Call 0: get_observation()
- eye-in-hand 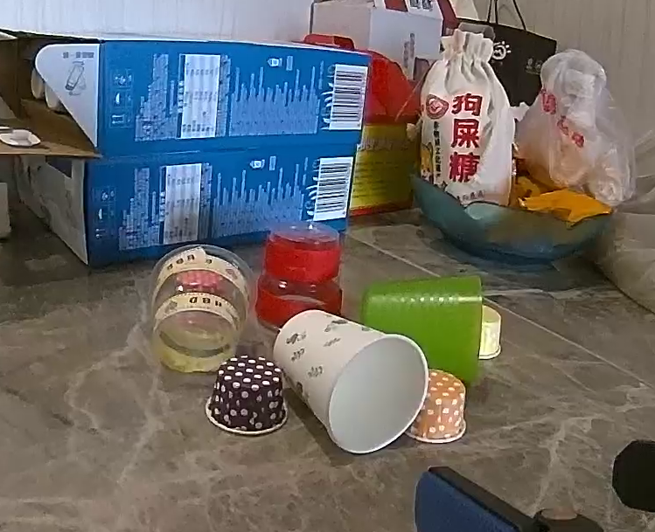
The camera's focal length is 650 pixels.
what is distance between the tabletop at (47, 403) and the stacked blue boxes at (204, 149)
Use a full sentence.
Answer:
The stacked blue boxes at (204, 149) lie at a distance from the tabletop at (47, 403) of about 30.1 cm.
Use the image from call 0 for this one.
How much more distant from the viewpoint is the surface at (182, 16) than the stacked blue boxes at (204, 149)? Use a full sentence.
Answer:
The distance from the camera to the surface at (182, 16) exceeds that to the stacked blue boxes at (204, 149) by 21.8 cm.
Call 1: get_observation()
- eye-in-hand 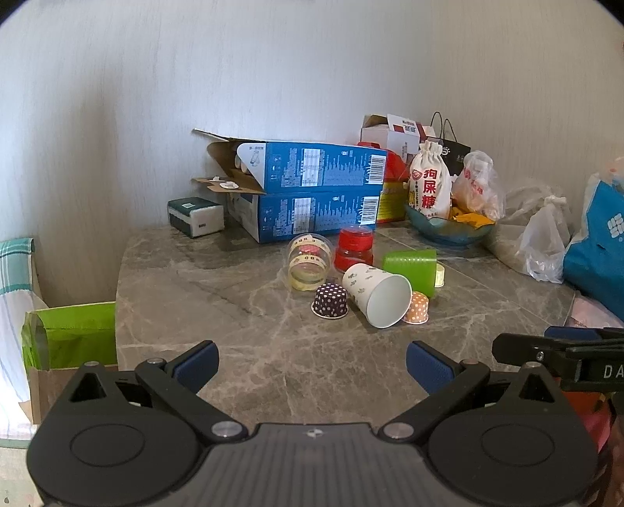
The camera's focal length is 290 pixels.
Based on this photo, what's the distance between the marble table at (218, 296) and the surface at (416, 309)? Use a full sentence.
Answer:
The surface at (416, 309) lies at a distance from the marble table at (218, 296) of about 27.4 cm.
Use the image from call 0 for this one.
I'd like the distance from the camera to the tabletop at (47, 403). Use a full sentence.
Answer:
Measured from the camera, the tabletop at (47, 403) is 36.4 cm away.
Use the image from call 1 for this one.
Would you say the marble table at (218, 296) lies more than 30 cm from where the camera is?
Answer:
yep
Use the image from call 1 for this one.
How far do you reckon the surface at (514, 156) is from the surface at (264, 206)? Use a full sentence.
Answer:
The 3D distance between the surface at (514, 156) and the surface at (264, 206) comes to 88.1 cm.
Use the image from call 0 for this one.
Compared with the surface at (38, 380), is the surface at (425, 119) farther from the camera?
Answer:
yep
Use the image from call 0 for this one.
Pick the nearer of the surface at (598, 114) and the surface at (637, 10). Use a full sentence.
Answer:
Looking at the surface at (598, 114) and the surface at (637, 10), what sits nearer the lens is the surface at (598, 114).
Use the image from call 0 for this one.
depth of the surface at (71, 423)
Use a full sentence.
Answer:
Along the camera's viewing axis, the surface at (71, 423) is 35.0 cm out.
